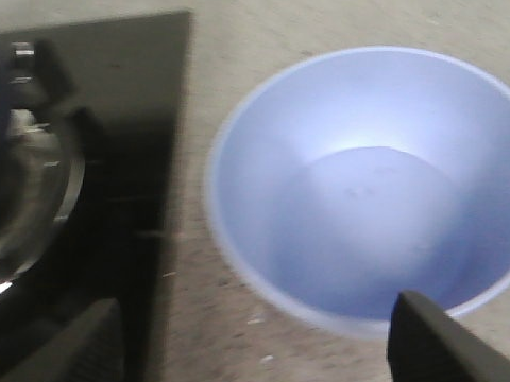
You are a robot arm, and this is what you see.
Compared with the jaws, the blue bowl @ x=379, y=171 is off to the right.
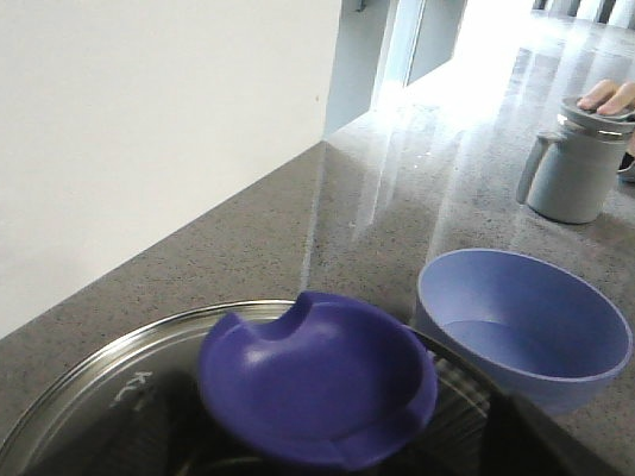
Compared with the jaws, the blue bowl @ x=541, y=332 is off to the right.
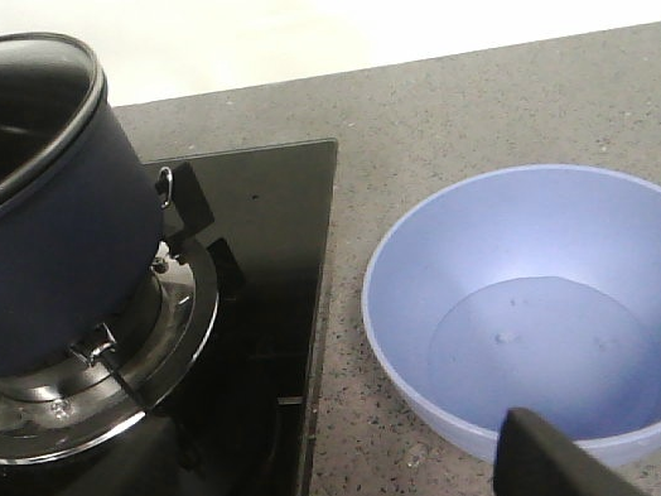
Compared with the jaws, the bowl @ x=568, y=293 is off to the right.
